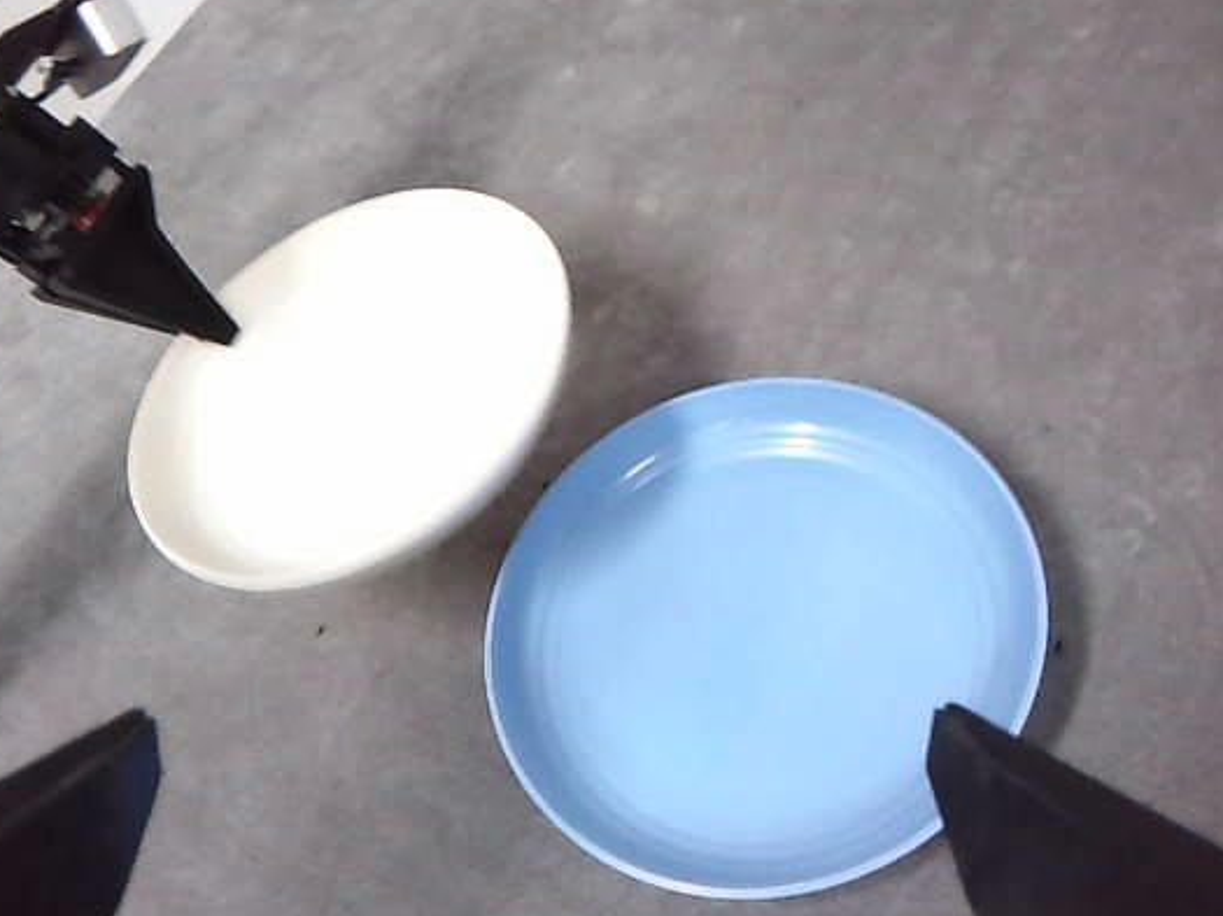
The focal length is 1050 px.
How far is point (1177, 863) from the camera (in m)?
0.084
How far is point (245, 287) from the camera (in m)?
0.472
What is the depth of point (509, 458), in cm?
37.8
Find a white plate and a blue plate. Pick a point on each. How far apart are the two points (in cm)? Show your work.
White plate: at (376, 399), depth ≈ 44.0 cm
Blue plate: at (744, 602), depth ≈ 39.4 cm
Gap across the image ≈ 16.6 cm
Depth gap = 44.0 - 39.4 = 4.6 cm
Straight-line distance = sqrt(gap across the image^2 + depth gap^2) = sqrt(16.6^2 + 4.6^2) = 17.2 cm
